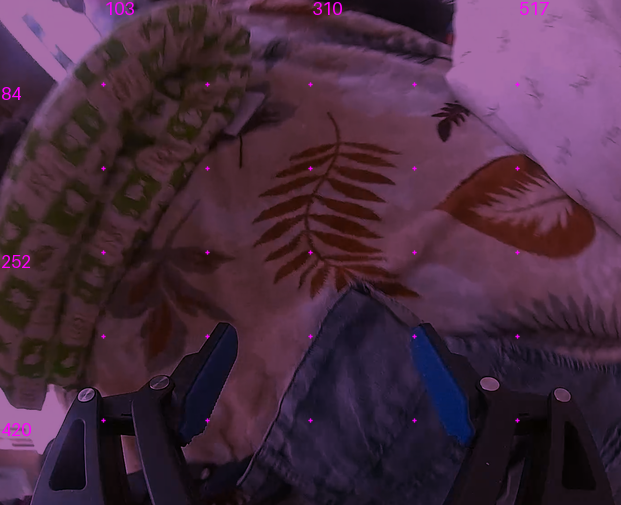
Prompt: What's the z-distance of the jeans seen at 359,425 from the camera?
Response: about 11.7 cm

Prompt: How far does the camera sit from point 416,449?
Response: about 10.3 cm

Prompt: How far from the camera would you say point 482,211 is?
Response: about 18.3 cm

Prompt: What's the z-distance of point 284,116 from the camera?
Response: about 25.3 cm

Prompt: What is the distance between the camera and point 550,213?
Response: about 16.8 cm

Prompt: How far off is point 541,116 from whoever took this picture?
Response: about 14.8 cm

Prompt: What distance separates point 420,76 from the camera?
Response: about 22.9 cm

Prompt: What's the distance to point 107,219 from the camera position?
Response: about 19.4 cm

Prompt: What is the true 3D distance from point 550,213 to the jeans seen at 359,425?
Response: about 22.1 cm

